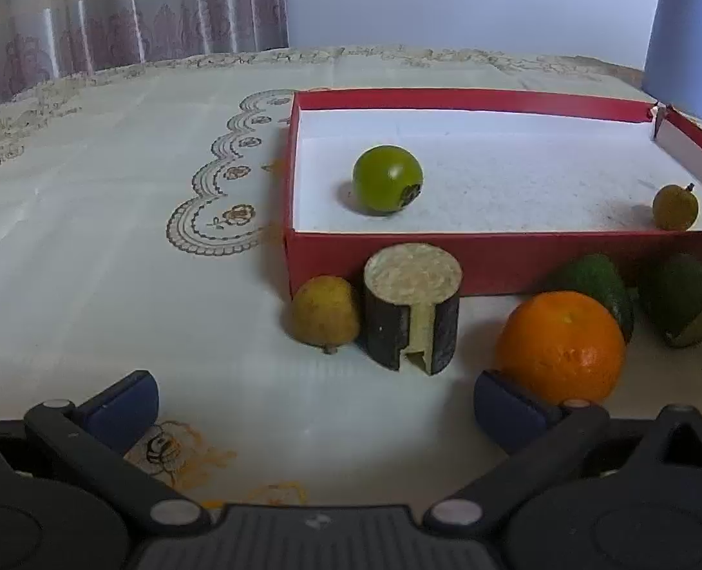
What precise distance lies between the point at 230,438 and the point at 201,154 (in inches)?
9.39

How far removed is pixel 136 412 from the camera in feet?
0.404

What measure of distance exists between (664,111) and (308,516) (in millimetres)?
434

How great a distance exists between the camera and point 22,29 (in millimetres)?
617

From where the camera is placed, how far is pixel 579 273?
175 mm

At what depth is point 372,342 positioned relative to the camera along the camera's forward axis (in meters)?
0.172

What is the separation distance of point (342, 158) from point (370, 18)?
3.454 ft

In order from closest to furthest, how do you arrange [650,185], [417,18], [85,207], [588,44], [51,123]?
[85,207] < [650,185] < [51,123] < [588,44] < [417,18]

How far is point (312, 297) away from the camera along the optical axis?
173 millimetres

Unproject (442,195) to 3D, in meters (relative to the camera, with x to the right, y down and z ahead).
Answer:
(0.053, -0.050, 0.268)

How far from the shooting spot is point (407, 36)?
3.761 feet

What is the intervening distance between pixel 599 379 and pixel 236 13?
129.6 centimetres

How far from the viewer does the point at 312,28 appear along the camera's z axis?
1.226 m

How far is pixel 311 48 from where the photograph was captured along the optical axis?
0.602 metres

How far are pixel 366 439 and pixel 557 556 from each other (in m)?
0.102

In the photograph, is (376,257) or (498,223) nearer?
(376,257)

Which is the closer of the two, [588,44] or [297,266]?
[297,266]

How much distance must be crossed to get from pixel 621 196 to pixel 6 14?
0.941 m

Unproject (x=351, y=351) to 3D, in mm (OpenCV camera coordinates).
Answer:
(0, 25, 180)

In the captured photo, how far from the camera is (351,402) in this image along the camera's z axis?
0.527 ft

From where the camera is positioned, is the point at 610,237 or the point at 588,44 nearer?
the point at 610,237

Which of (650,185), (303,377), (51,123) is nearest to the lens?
(303,377)

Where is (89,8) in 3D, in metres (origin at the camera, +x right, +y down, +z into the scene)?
(-0.523, -0.557, 0.748)
